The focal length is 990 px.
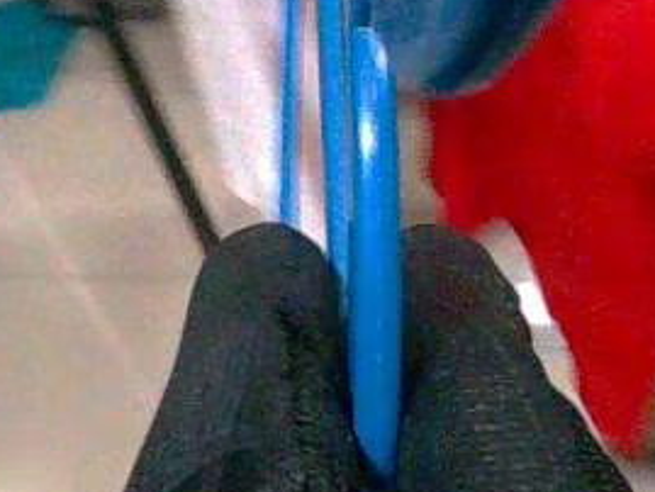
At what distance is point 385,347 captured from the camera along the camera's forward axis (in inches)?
2.75

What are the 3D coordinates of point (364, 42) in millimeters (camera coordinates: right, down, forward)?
(3, -14, 69)

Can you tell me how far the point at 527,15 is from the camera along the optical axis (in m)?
0.06

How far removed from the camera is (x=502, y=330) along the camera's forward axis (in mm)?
78

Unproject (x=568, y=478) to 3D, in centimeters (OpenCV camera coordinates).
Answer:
(1.5, 1.5, 6.4)

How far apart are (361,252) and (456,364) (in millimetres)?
11

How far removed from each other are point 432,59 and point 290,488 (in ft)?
0.09

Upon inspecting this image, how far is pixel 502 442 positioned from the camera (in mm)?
66

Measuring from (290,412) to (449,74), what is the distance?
0.02m

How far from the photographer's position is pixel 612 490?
67 mm

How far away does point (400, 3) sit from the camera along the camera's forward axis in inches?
2.37

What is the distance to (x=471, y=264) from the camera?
0.283ft

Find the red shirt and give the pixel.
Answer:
(648,47)

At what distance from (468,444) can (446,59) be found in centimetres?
2.5

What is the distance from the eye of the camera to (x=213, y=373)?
0.07 metres
